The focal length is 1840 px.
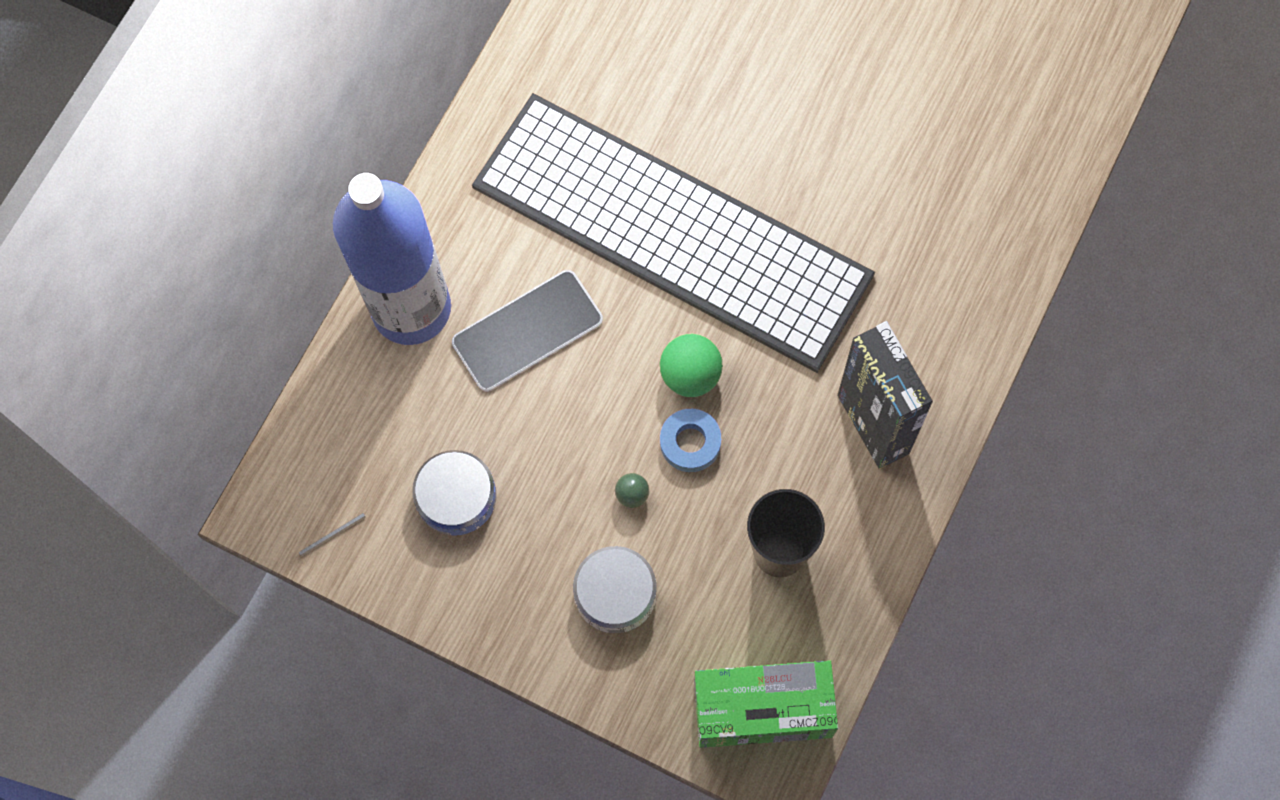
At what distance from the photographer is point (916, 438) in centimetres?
187.8

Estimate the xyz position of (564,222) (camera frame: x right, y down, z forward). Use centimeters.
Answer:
(-8.2, -19.4, 200.3)

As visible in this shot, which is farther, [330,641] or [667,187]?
[330,641]

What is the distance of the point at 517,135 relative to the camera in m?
2.036

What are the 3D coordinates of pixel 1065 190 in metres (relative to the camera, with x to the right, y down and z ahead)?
(0.469, -0.231, 2.023)

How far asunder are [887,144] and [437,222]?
507 millimetres

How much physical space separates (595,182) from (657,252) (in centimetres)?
10.7

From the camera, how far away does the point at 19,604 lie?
2593mm

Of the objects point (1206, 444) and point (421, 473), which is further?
point (1206, 444)

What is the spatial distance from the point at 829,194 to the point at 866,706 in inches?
32.56

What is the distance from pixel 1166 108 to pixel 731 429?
1203 mm

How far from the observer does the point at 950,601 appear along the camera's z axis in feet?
8.437

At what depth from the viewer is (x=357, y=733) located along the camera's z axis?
2530 millimetres

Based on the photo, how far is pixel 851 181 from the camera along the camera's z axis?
6.663 ft

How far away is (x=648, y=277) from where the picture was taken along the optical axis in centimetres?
198.6

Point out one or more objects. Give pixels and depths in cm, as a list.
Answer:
- can (615, 589): 186.0 cm

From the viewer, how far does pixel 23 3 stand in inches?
113.64

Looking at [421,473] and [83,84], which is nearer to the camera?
[83,84]
